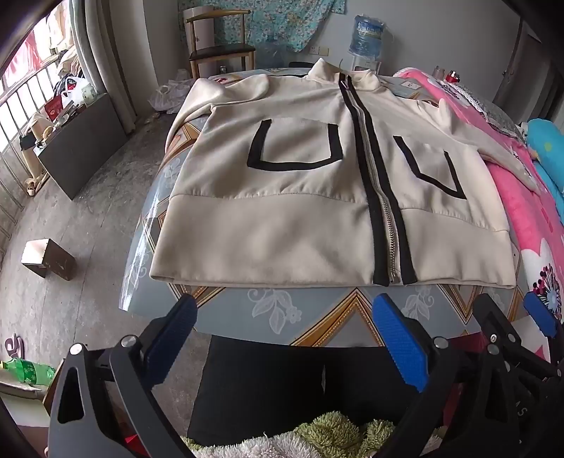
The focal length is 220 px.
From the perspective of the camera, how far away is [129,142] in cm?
108.2

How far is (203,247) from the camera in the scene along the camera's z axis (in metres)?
0.195

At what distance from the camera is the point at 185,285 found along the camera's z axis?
18.7 cm

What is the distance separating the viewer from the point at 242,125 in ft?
0.973

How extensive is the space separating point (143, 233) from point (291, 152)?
0.209 meters

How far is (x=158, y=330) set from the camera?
0.071 meters

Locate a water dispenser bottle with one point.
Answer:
[366, 35]

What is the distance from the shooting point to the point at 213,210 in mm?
211

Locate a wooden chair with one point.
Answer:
[219, 42]

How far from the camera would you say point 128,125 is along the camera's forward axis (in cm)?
108.4

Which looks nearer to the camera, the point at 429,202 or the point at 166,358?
the point at 166,358

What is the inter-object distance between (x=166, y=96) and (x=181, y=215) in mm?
1555

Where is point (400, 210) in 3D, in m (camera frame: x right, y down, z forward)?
(0.135, -0.030, 0.220)

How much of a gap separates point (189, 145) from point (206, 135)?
31mm

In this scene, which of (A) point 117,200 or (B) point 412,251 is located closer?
(B) point 412,251

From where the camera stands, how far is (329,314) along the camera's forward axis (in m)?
0.182

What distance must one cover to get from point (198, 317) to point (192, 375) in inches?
21.07

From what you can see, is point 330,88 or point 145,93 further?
point 145,93

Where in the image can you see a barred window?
(21, 105)

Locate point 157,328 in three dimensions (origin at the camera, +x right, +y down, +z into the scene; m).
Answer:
(-0.051, 0.037, 0.072)
